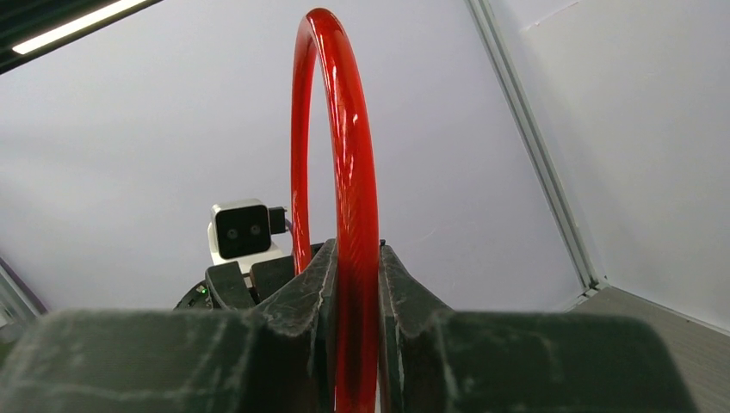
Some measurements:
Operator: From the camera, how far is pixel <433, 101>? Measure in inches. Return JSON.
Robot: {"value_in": 30.8}
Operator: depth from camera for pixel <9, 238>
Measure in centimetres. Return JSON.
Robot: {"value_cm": 66.1}
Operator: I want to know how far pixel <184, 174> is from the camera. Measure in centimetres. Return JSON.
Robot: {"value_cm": 70.3}
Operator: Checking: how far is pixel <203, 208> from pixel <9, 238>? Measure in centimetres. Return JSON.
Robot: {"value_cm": 33.3}
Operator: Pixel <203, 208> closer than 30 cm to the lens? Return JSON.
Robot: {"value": false}
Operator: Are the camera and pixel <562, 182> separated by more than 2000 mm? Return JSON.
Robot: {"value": false}
